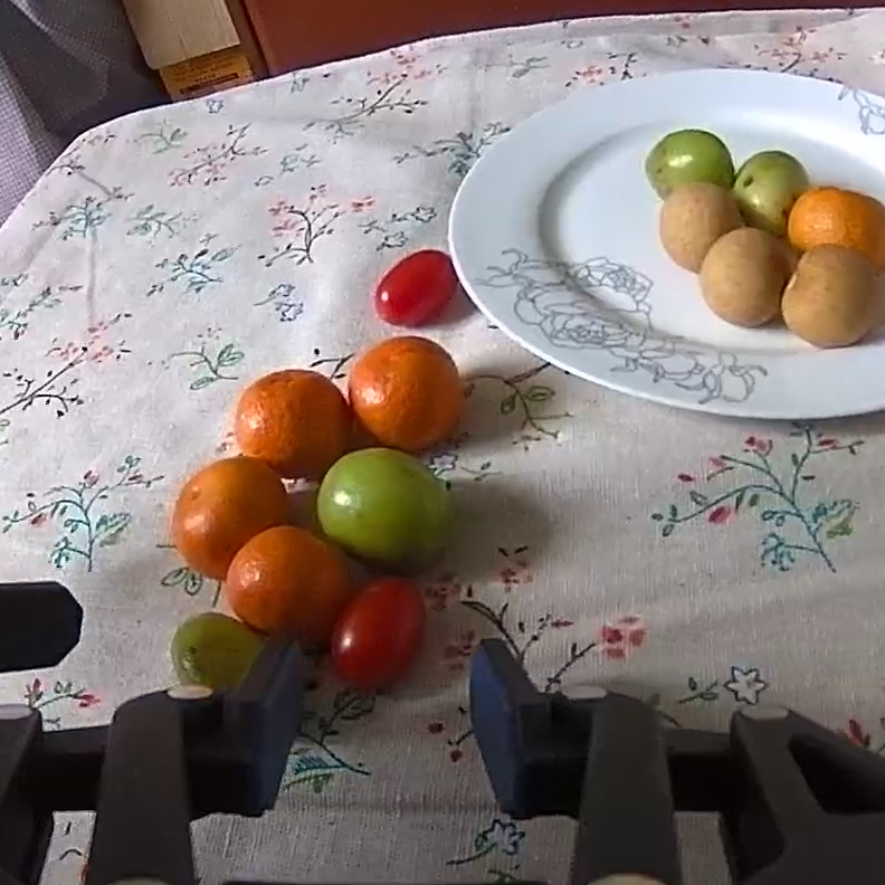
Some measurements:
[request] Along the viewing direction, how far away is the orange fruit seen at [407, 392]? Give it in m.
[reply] That's 0.222 m.
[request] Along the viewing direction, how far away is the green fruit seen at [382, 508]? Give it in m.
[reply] That's 0.195 m.
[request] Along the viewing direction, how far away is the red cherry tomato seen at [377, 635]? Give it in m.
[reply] That's 0.181 m.
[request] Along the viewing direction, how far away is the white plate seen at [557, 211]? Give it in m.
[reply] That's 0.287 m.
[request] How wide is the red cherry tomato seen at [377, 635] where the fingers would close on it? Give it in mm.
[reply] I'd put it at 19 mm.
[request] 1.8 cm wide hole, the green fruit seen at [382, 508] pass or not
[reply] no
